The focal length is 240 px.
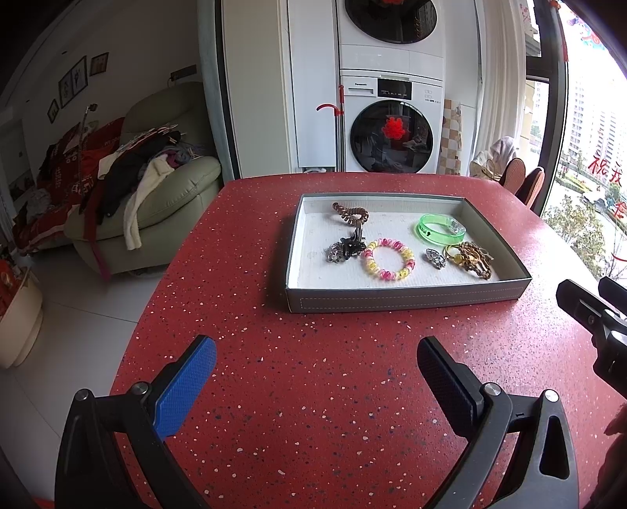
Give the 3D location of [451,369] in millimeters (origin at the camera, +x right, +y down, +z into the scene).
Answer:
(49, 37, 72)

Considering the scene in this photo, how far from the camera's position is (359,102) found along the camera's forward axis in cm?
107.3

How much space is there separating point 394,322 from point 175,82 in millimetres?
2268

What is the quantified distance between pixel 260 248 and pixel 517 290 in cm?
34.5

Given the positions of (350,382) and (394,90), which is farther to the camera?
(394,90)

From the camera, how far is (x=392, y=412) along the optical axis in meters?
0.159

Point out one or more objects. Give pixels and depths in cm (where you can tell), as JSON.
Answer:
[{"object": "small silver charm", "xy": [435, 259], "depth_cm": 28.2}, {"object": "brown spiral hair tie", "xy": [352, 215]}, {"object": "green sofa", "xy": [157, 204], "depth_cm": 82.0}, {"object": "green bangle", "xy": [441, 228]}, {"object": "brown braided bracelet", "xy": [472, 257]}, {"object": "pink-and-yellow coil bracelet", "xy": [388, 260]}]

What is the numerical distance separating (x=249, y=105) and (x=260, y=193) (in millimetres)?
723

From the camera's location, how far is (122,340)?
823 millimetres

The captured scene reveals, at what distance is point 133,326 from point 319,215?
1.068 metres

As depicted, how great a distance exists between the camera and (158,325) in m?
0.234

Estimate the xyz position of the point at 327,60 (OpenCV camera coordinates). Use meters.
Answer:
(0.060, -1.111, 0.944)

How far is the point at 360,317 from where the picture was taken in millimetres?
234

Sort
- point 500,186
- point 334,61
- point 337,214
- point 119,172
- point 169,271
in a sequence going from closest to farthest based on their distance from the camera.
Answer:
point 169,271 < point 337,214 < point 500,186 < point 119,172 < point 334,61

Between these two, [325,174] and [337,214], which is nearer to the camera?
[337,214]

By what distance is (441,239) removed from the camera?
0.302 m

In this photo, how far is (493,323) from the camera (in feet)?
0.686

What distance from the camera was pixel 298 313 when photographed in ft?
0.795
